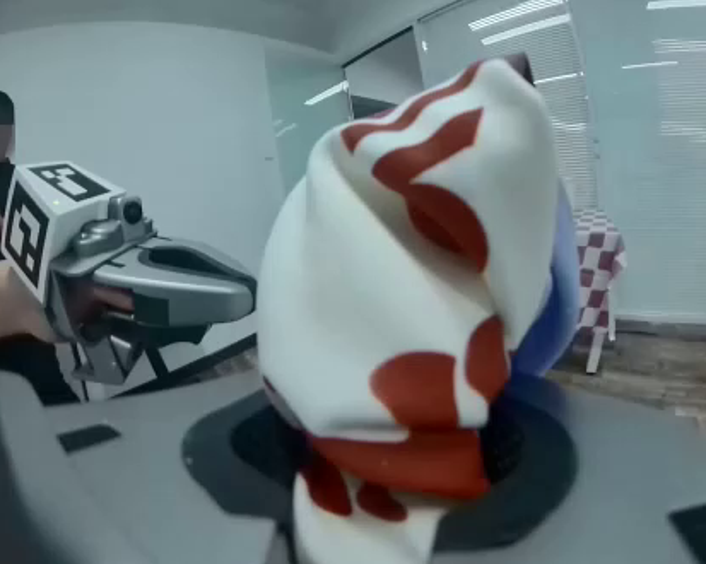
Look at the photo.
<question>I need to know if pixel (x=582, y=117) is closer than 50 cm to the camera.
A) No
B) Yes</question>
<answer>A</answer>
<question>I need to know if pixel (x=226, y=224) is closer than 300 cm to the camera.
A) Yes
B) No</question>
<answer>A</answer>
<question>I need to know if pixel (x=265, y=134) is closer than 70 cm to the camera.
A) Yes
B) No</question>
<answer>B</answer>
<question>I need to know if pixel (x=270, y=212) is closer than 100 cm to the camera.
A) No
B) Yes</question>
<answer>A</answer>
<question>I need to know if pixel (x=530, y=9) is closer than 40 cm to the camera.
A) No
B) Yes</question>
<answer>A</answer>
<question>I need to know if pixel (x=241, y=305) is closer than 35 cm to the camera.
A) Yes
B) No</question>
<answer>A</answer>
